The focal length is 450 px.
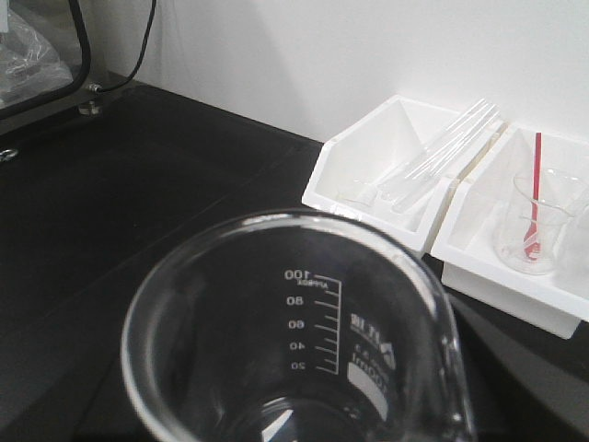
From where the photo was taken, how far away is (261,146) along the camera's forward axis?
80.5 cm

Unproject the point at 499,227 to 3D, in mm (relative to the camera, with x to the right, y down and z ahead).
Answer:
(254, 25, 565)

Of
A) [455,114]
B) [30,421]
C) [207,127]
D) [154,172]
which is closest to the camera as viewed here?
[30,421]

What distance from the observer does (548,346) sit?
0.47 metres

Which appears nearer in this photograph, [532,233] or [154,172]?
[532,233]

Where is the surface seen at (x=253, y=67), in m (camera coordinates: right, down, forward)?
(-0.071, -0.255, 0.833)

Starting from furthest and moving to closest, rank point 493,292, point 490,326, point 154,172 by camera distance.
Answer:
point 154,172, point 493,292, point 490,326

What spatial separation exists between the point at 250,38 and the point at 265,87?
3.49 inches

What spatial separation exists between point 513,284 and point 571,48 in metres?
0.29

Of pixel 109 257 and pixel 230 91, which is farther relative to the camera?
pixel 230 91

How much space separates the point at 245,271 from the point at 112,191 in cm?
63.1

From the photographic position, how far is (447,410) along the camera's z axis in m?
0.08

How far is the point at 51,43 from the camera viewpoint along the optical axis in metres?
0.88

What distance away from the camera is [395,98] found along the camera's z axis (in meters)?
0.69

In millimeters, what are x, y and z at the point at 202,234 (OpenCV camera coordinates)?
(-22, 7, 112)

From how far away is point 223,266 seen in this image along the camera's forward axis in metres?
0.11

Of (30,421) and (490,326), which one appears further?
(490,326)

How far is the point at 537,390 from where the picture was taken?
2.87 inches

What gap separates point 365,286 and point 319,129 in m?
0.72

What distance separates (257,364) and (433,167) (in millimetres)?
588

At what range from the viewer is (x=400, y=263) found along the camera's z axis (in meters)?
0.10

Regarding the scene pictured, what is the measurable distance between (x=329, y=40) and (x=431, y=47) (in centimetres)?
16.2

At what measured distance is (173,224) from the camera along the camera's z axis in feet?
2.05
